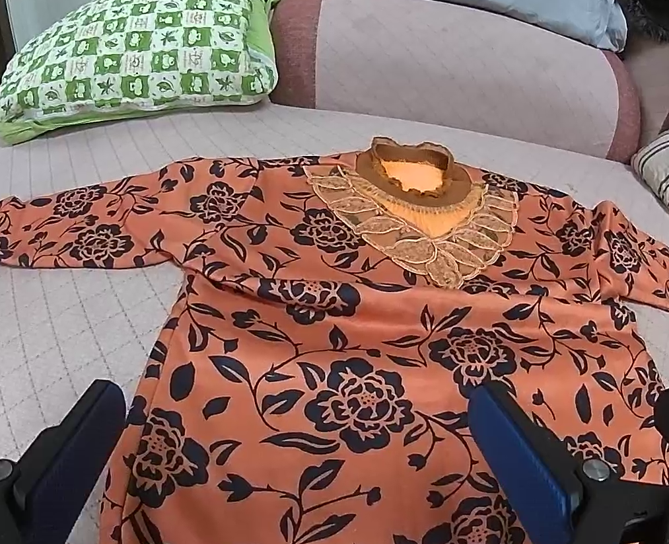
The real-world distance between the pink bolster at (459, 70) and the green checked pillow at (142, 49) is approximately 63.0 cm.
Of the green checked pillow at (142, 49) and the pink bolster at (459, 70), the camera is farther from the pink bolster.
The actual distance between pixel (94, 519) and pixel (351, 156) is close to 57.1 cm.
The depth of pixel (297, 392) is 33.8 cm.
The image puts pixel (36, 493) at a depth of 5.6 cm.
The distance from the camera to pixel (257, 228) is 49.7 cm.
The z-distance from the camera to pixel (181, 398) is 32.0 cm.
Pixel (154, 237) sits 45.8 cm from the camera.
